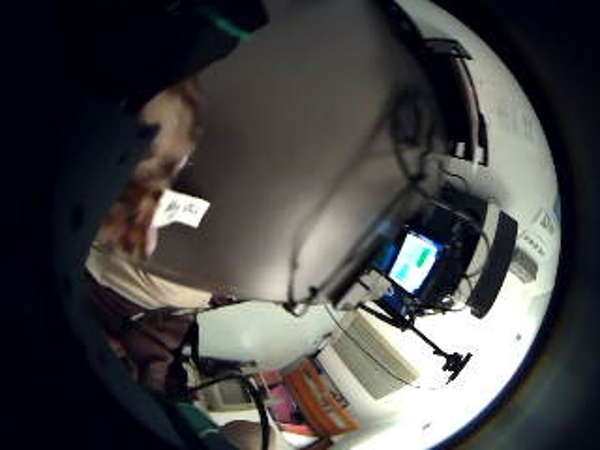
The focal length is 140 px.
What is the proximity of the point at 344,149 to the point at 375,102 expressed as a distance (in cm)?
7.4

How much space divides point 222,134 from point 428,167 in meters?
0.349

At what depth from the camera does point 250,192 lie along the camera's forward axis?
0.315 ft

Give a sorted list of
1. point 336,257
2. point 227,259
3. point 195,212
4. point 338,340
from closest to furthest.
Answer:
1. point 195,212
2. point 227,259
3. point 336,257
4. point 338,340

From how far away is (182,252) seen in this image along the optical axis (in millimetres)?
85

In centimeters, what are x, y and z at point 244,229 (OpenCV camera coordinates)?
(-4.6, 1.0, 10.4)

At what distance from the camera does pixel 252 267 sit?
0.120 metres

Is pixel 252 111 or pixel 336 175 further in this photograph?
pixel 336 175

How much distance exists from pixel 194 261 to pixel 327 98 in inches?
6.70

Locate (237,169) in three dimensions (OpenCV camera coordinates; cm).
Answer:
(-4.5, -3.1, 8.6)

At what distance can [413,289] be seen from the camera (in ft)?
0.654

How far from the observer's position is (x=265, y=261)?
0.407ft

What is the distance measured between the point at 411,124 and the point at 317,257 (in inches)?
9.07

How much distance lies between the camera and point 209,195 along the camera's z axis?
0.084m

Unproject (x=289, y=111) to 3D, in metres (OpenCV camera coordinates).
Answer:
(-0.011, -0.075, 0.086)

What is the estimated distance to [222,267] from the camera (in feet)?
0.346

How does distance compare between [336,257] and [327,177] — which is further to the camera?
[336,257]

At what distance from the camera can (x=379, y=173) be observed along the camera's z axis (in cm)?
15.2

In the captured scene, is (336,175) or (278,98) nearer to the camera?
(278,98)

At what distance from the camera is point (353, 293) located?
226 millimetres

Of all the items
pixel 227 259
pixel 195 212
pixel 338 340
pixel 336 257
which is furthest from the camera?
pixel 338 340

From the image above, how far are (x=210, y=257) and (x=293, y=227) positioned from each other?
2.92 inches

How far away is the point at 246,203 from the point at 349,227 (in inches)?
4.58
